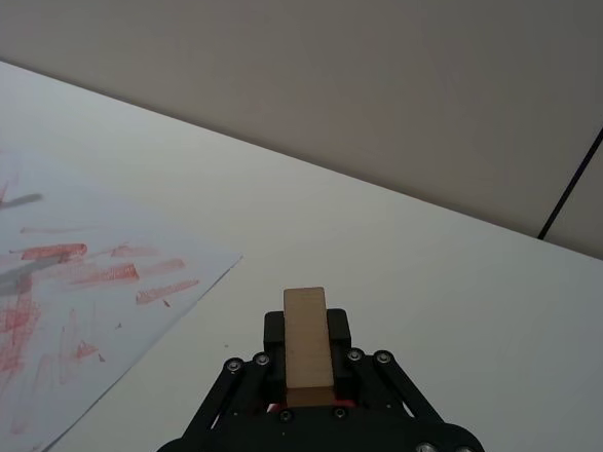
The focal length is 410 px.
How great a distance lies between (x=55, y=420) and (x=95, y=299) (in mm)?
79

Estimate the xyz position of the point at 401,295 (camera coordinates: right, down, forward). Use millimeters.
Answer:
(72, 50, 292)

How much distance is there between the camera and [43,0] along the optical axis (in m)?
0.476

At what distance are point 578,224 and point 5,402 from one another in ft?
1.437

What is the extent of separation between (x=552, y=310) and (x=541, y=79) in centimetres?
18.0

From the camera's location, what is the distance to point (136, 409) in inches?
8.18

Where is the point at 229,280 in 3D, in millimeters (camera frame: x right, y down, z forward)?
(-51, 39, 285)

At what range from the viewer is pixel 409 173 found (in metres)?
0.401

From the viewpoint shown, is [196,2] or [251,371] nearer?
[251,371]

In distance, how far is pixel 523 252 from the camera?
343 millimetres

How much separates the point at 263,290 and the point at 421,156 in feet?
0.685

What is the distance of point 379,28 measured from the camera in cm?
34.6

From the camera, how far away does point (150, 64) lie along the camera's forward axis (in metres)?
0.461

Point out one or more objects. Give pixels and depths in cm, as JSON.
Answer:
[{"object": "stamp", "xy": [304, 343], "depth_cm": 15.1}]

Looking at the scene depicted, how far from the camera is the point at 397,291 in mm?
295

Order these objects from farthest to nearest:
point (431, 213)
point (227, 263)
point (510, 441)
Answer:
point (431, 213) → point (227, 263) → point (510, 441)

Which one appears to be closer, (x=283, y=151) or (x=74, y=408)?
(x=74, y=408)

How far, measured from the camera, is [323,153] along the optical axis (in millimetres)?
428
